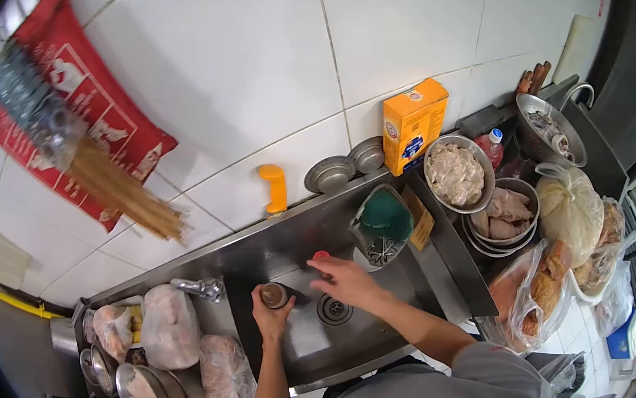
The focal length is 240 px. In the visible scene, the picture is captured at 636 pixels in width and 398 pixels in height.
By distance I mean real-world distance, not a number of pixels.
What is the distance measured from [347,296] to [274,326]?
21.3 cm

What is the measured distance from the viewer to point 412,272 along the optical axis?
2.401 feet

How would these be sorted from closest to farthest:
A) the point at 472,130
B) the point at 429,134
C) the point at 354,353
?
the point at 429,134
the point at 472,130
the point at 354,353

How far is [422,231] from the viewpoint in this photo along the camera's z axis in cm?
53.3

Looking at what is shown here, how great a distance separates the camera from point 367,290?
0.378 m

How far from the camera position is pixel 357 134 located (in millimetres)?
422

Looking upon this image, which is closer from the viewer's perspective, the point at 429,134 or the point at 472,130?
the point at 429,134

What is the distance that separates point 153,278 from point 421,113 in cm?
75.6

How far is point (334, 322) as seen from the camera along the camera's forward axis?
70.0cm

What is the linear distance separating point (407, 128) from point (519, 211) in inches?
11.64

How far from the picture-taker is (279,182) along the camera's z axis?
405mm

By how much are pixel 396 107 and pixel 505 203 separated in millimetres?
297

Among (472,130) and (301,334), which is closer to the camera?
(472,130)

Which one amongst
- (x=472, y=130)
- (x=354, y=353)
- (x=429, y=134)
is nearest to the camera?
(x=429, y=134)

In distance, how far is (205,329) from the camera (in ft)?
1.803

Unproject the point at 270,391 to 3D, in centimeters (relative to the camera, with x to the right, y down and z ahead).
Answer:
(-9.7, 38.5, 36.1)

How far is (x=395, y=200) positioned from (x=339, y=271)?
205 millimetres

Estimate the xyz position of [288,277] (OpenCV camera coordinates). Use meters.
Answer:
(-0.101, 0.265, 0.784)

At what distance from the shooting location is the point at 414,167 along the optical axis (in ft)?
1.605

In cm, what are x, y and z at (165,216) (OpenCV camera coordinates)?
(-15.7, 1.9, 21.1)

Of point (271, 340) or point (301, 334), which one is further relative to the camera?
point (301, 334)

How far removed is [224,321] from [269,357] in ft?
0.629

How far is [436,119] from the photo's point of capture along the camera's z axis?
38.9 centimetres
